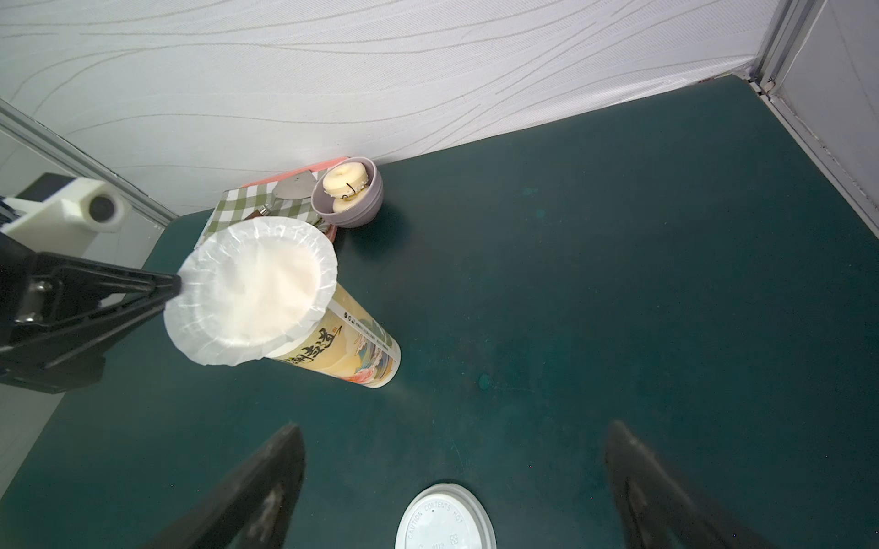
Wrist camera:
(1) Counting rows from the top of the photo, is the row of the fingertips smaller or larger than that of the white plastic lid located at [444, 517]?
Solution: smaller
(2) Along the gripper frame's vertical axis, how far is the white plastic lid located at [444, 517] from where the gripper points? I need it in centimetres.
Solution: 22.3 centimeters down
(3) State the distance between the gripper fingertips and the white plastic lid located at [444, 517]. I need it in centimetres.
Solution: 24.2 centimeters
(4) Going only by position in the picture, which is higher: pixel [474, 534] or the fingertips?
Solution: the fingertips
